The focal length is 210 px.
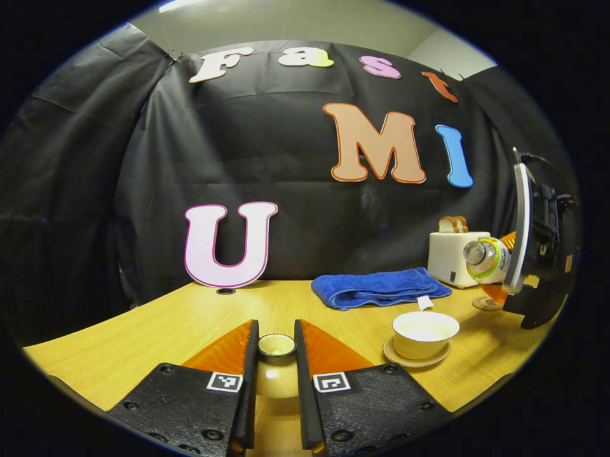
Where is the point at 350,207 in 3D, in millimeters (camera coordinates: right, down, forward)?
(145, -76, 630)

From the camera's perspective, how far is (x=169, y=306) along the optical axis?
0.342m

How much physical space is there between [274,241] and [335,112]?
0.522 metres

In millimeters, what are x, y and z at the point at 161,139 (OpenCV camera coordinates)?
(-506, -378, 533)

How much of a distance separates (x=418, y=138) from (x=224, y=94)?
2.443 ft

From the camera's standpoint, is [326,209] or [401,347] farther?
[326,209]

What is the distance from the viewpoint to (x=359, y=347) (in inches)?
9.41

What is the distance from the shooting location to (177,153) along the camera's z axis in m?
0.568

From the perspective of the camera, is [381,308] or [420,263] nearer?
[381,308]

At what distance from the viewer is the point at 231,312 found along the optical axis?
0.362 meters

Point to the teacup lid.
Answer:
(276, 345)

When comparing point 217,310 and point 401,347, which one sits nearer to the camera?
point 401,347

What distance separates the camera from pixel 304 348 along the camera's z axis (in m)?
0.103

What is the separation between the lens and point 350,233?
0.642m

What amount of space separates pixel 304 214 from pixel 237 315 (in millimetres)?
396

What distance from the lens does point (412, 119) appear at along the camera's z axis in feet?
1.958

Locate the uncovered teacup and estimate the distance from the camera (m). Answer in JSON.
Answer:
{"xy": [424, 334], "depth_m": 0.181}

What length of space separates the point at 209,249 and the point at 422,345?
591 mm

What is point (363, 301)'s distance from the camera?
0.403 meters
